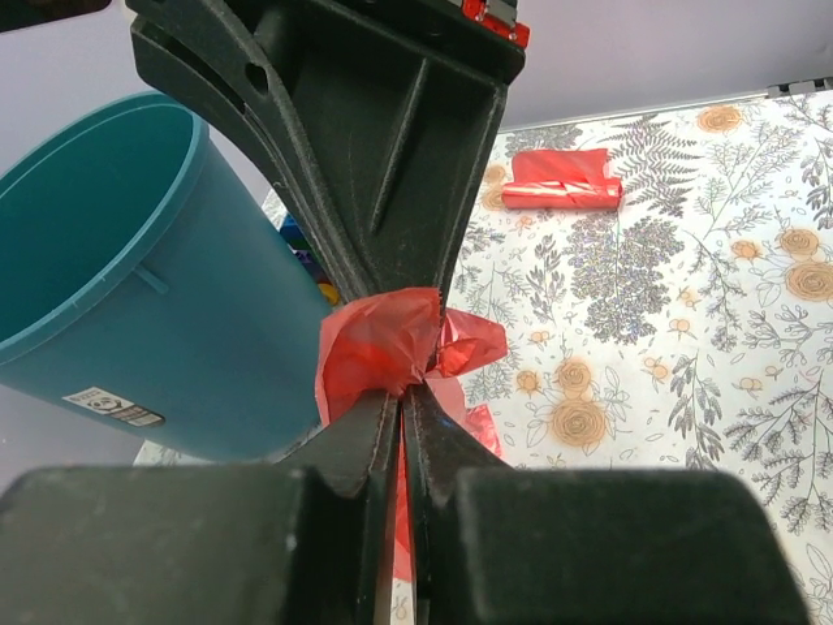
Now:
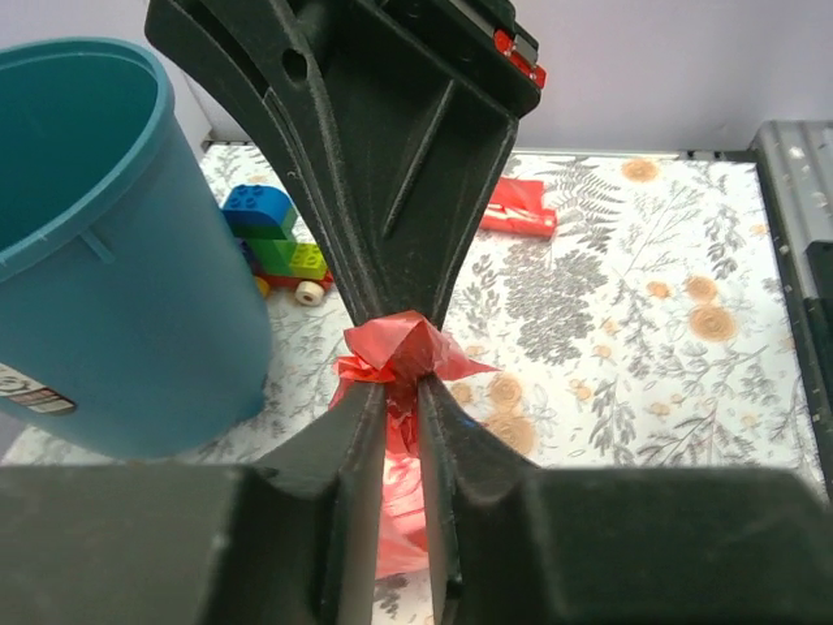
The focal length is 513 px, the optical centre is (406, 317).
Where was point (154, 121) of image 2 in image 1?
[189, 158]
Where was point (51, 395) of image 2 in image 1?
[141, 410]
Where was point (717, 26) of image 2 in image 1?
out of view
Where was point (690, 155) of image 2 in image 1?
[783, 90]
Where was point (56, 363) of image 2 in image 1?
[138, 383]
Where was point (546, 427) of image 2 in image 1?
[618, 411]
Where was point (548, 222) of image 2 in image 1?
[612, 191]
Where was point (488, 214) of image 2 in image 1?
[547, 192]
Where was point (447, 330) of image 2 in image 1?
[506, 317]
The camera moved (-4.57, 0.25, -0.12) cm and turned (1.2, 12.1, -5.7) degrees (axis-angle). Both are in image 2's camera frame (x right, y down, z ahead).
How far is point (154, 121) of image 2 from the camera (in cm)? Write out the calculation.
Same point in image 1: (189, 158)
Lens distortion: small
Without the rotation = (189, 158) rotated by (-1.2, -12.1, 5.7) degrees = (68, 123)
Shift in x = 68 − 154 = -86 px
Pixels from centre = 68 − 406 = -338 px
Depth = (focal length × move right − pixels from centre × move ahead) ÷ shift = (513 × (-4.57) − (-338) × (-0.12)) ÷ (-86) = (-2344.41 − 40.56) ÷ (-86) = -2384.97 ÷ (-86) = 27.7 cm
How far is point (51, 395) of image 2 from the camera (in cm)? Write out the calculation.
Same point in image 1: (141, 410)
Lens distortion: small
Without the rotation = (141, 410) rotated by (-1.2, -12.1, 5.7) degrees = (-27, 399)
Shift in x = -27 − 51 = -78 px
Pixels from centre = -27 − 406 = -433 px
Depth = (focal length × move right − pixels from centre × move ahead) ÷ shift = (513 × (-4.57) − (-433) × (-0.12)) ÷ (-78) = (-2344.41 − 51.96) ÷ (-78) = -2396.37 ÷ (-78) = 30.7 cm
